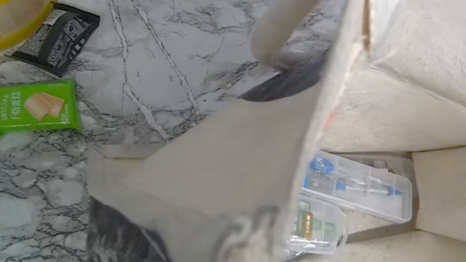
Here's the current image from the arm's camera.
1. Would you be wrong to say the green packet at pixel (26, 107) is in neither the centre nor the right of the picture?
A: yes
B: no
B
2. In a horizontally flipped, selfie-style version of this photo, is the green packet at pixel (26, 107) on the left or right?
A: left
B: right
B
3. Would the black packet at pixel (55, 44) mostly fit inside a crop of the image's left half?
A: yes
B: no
A
